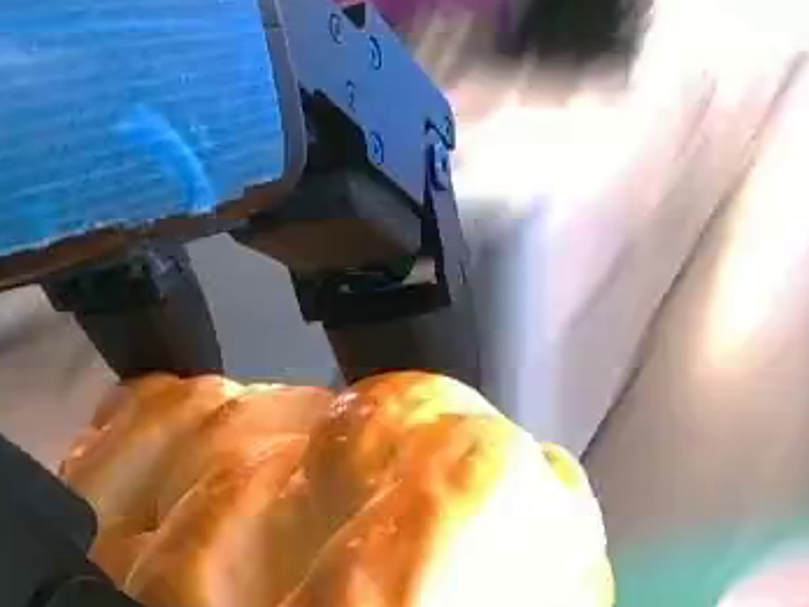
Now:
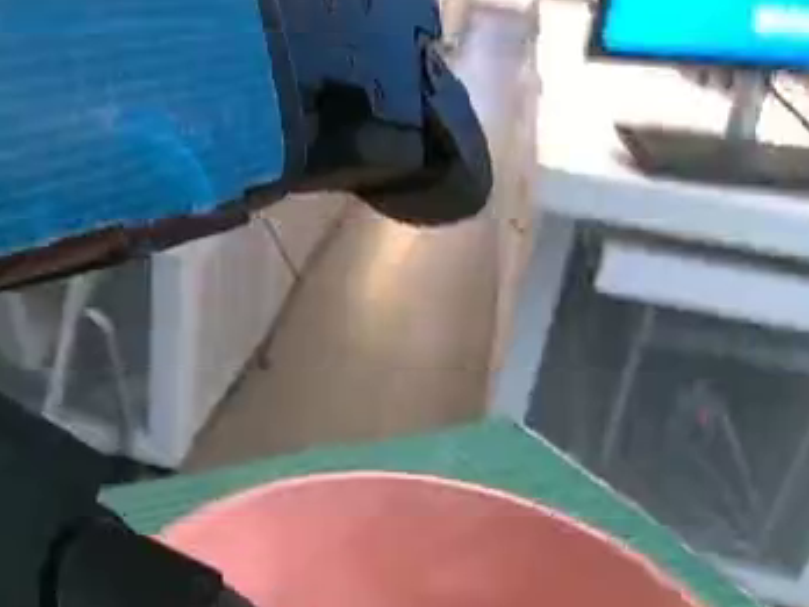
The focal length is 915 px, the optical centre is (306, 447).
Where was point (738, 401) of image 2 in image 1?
out of view
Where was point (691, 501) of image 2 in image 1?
out of view
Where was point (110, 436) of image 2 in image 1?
hidden
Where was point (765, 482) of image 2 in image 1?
out of view
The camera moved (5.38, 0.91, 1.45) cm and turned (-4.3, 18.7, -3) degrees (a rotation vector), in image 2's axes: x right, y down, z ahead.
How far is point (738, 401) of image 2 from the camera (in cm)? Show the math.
In image 1: out of view, so can't triangulate
Depth ≈ 119.0 cm
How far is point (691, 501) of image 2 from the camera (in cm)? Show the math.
In image 1: out of view, so can't triangulate
Depth ≈ 128.8 cm
